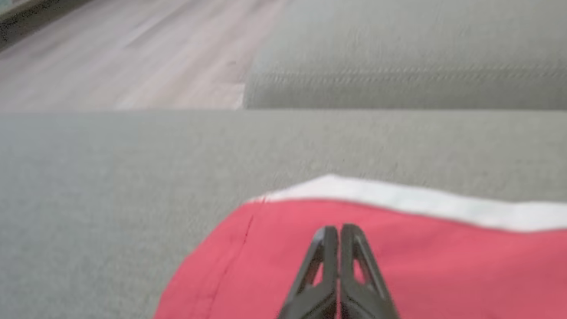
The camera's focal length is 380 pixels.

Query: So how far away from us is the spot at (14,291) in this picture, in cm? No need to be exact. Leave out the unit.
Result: 18
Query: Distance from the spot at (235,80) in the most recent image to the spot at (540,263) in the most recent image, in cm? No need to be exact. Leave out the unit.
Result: 120
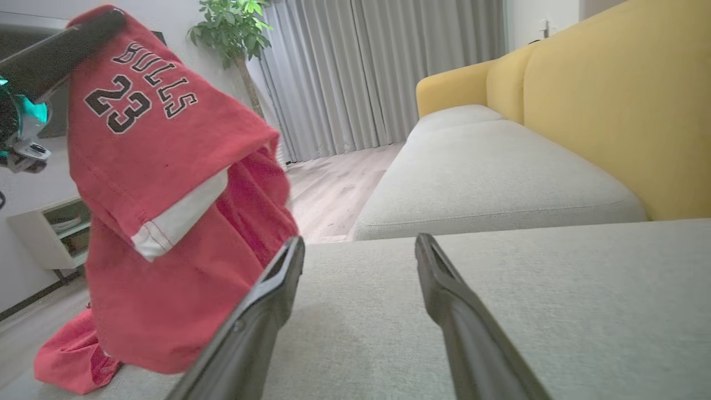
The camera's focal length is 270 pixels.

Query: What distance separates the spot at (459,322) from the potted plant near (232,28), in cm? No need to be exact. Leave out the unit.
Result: 364
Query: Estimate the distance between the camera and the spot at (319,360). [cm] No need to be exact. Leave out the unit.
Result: 24
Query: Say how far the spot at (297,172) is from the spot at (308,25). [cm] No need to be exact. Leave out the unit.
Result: 180
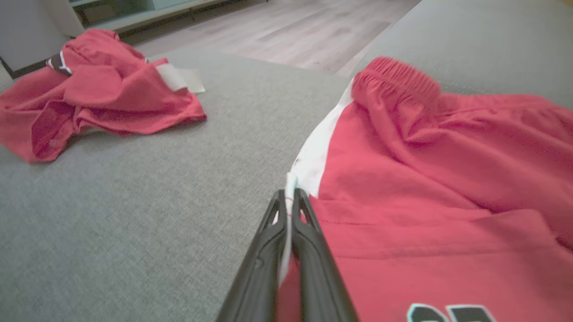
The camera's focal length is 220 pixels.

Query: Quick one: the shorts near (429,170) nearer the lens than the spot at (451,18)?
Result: Yes
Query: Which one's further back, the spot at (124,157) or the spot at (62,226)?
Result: spot at (124,157)
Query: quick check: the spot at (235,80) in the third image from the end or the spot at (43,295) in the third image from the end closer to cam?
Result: spot at (43,295) in the third image from the end
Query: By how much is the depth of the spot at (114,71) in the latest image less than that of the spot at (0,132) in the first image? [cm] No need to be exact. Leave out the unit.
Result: 14
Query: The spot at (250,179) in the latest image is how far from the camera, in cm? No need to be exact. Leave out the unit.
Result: 16
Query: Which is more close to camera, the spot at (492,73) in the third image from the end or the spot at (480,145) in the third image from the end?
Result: spot at (480,145) in the third image from the end
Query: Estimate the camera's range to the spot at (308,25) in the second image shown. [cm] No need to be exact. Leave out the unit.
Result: 332
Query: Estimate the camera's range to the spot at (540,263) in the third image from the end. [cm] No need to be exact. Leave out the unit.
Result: 10
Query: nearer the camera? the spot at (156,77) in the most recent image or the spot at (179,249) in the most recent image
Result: spot at (179,249) in the most recent image
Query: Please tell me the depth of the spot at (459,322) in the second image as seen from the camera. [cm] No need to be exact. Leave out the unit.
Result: 7
